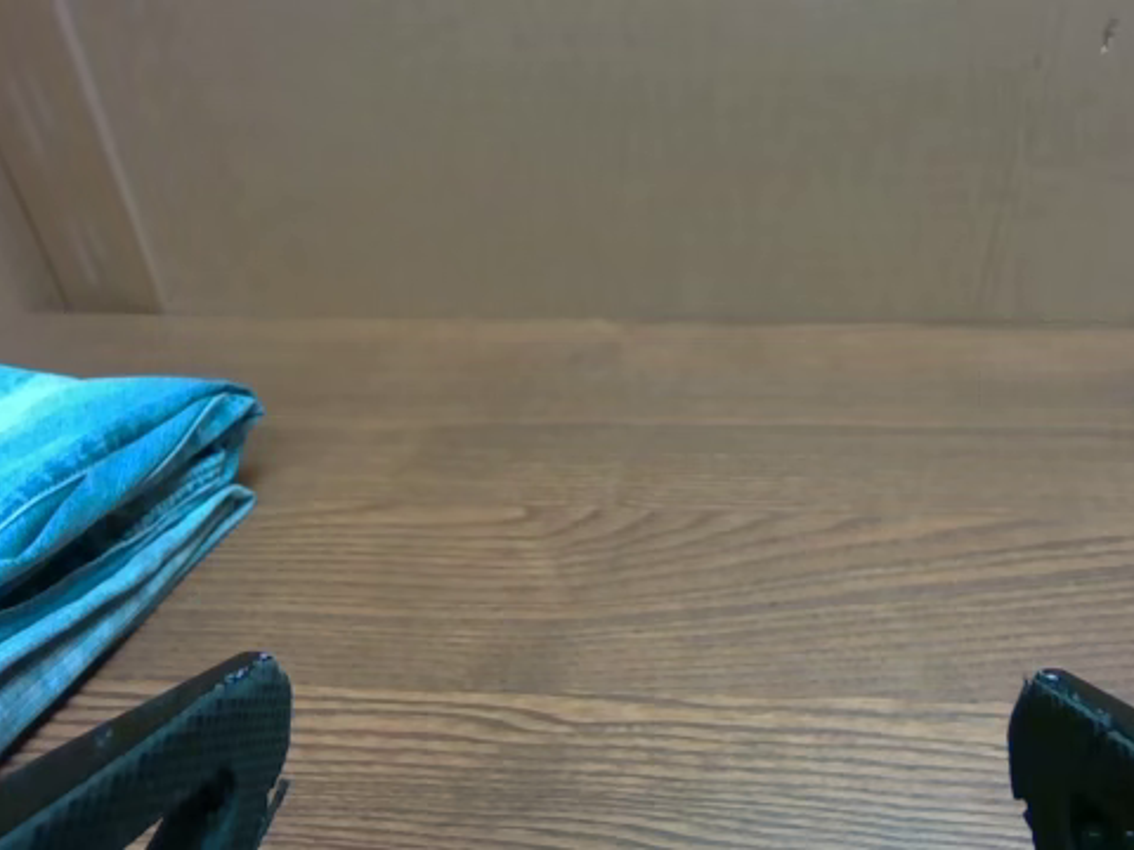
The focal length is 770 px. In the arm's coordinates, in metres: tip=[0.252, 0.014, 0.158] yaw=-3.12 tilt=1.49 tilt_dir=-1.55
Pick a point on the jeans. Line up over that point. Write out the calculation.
Jeans: at (69, 492)
Where the gripper would land: below the picture
Offset right in the picture ≈ -0.225 m
Offset up in the picture ≈ 0.175 m
Picture right, in the arm's axes = (cos(yaw), sin(yaw)) = (cos(-3.12), sin(-3.12)) = (-1.000, -0.022)
Picture up, in the arm's axes = (-sin(yaw), cos(yaw)) = (0.022, -1.000)
Move = offset right · picture right + offset up · picture up = -0.225 · (-1.000, -0.022) + 0.175 · (0.022, -1.000) = (0.229, -0.170) m
Target = tip + move = (0.252, 0.014) + (0.229, -0.170) = (0.481, -0.156) m
Distance to move = √(0.229² + (-0.170)²) = 0.285 m
Already lined up (within 0.02 m)? 0.285 ≥ 0.02, so no
